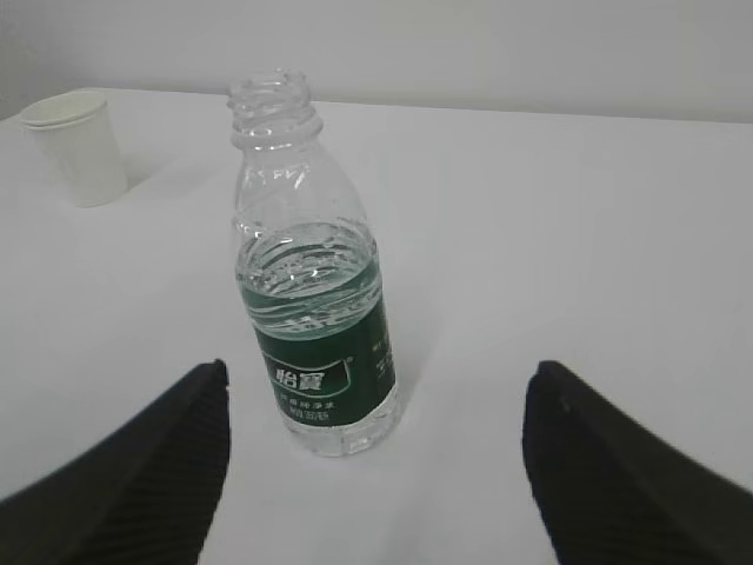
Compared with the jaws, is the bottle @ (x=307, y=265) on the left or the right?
left
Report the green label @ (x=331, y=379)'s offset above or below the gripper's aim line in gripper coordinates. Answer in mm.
down 73 mm
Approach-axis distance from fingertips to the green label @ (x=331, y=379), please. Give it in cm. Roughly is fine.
around 10 cm
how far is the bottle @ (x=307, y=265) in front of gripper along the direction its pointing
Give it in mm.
around 100 mm
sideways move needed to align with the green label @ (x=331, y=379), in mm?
left 16 mm
